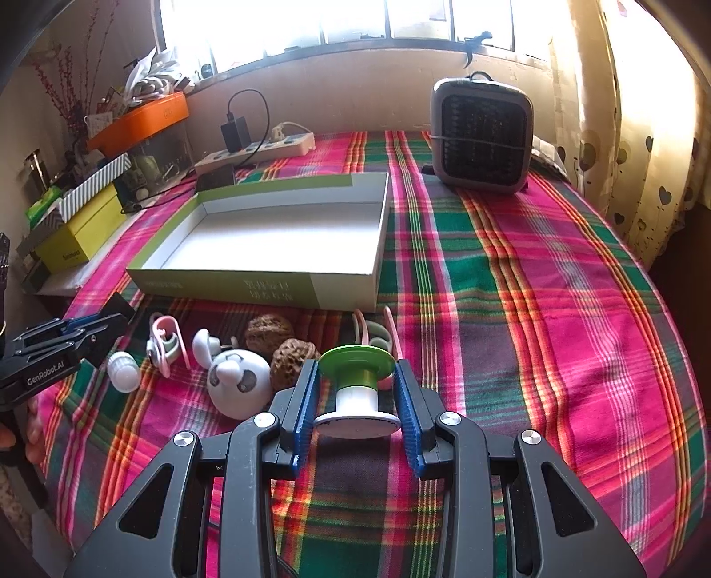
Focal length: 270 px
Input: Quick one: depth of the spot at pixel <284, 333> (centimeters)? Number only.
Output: 15.6
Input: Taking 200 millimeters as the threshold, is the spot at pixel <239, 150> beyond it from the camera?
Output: yes
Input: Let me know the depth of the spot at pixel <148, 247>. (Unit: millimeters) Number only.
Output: 225
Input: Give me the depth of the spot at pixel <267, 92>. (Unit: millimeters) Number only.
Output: 475
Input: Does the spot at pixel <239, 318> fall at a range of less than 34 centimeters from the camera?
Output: yes
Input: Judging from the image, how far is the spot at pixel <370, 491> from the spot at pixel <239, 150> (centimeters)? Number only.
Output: 57.2
